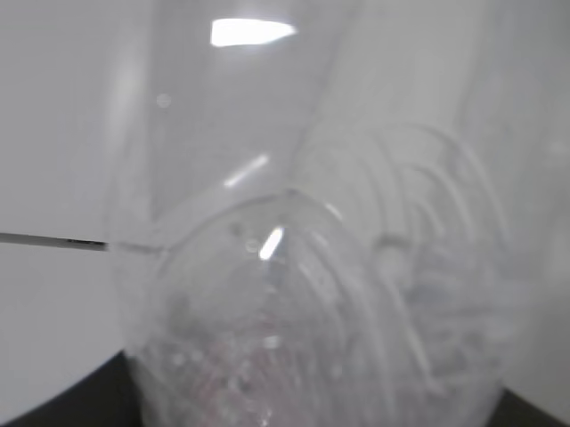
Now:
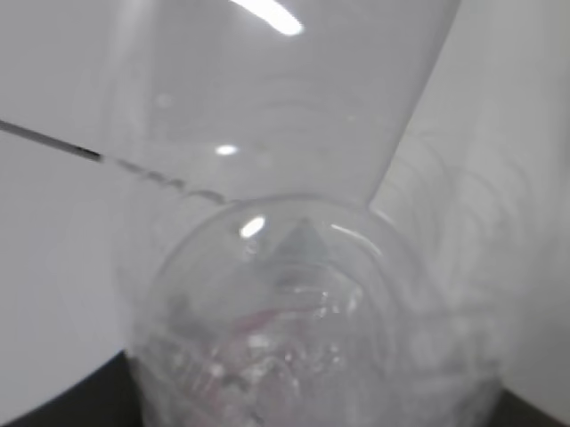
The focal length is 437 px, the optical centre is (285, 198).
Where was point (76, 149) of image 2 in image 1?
[68, 248]
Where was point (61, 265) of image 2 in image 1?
[79, 365]
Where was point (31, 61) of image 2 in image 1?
[9, 176]
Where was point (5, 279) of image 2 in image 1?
[28, 394]
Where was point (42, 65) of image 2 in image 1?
[20, 177]
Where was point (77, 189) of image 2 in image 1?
[78, 285]
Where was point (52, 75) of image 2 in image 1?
[32, 183]
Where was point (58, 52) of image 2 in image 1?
[32, 161]
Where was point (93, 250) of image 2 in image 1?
[107, 342]
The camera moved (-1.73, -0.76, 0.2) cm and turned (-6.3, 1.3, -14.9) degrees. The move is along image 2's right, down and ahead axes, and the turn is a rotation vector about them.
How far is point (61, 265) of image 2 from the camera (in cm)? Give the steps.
Same point in image 1: (79, 365)
Lens distortion: small
Without the rotation = (79, 365) rotated by (6.3, -1.3, 14.9) degrees = (43, 256)
Disparity in x = 43 − 61 = -18 px
Pixels from centre = 43 − 285 = -242 px
Depth = (focal length × move right − pixels from centre × move ahead) ÷ disparity = (437 × (-1.73) − (-242) × 0.2) ÷ (-18) = (-756.01 − (-48.4)) ÷ (-18) = -707.61 ÷ (-18) = 39.3 cm
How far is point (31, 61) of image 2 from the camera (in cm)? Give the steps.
Same point in image 1: (9, 176)
Lens distortion: small
Without the rotation = (9, 176) rotated by (6.3, -1.3, 14.9) degrees = (11, 53)
Disparity in x = 11 − 31 = -20 px
Pixels from centre = 11 − 285 = -274 px
Depth = (focal length × move right − pixels from centre × move ahead) ÷ disparity = (437 × (-1.73) − (-274) × 0.2) ÷ (-20) = (-756.01 − (-54.8)) ÷ (-20) = -701.21 ÷ (-20) = 35.1 cm
